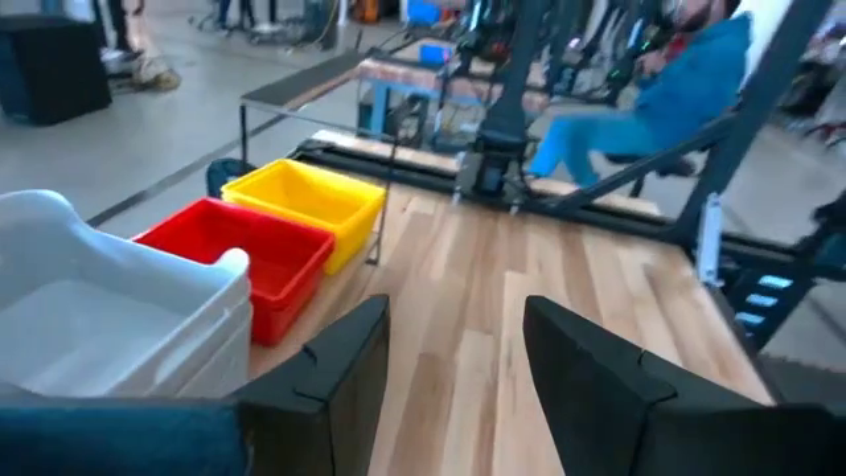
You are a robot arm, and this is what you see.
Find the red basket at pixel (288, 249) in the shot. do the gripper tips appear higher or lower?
lower
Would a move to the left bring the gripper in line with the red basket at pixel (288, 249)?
yes
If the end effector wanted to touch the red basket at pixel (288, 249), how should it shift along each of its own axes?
6.3 inches left; 4.3 inches down; 13.2 inches forward
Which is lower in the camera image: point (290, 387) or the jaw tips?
point (290, 387)
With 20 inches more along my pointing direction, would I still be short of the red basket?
no
